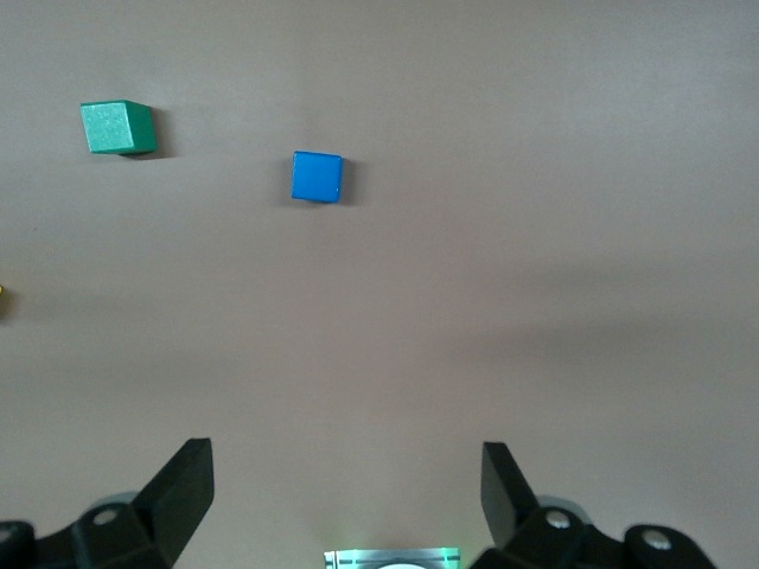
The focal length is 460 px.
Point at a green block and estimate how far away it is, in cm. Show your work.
Location: (118, 127)
Edges: (116, 100), (120, 154)
Size in pixels = sqrt((120 - 116)**2 + (154 - 100)**2) = 54 px
Physical size ~ 5.4 cm
Depth = focal length * physical size / size in pixels = 460 * 5.4 / 54 = 46.0 cm
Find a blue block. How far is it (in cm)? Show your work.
Location: (317, 177)
Edges: (290, 174), (343, 180)
Size in pixels = sqrt((343 - 290)**2 + (180 - 174)**2) = 53 px
Physical size ~ 5.6 cm
Depth = focal length * physical size / size in pixels = 460 * 5.6 / 53 = 48.6 cm
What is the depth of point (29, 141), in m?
0.520
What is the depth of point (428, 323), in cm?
57.4
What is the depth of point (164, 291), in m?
0.563
